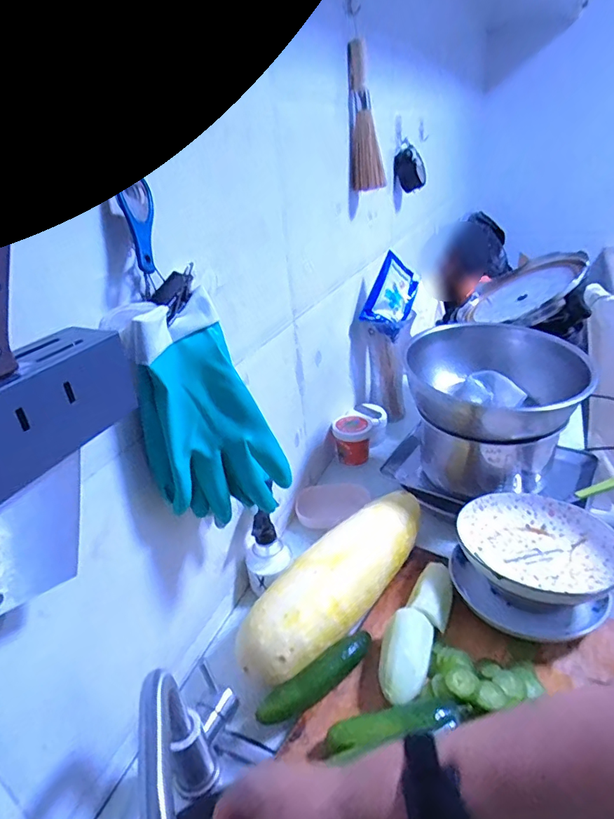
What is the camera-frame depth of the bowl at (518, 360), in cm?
77.4
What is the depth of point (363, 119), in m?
0.842
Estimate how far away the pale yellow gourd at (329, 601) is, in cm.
64.9
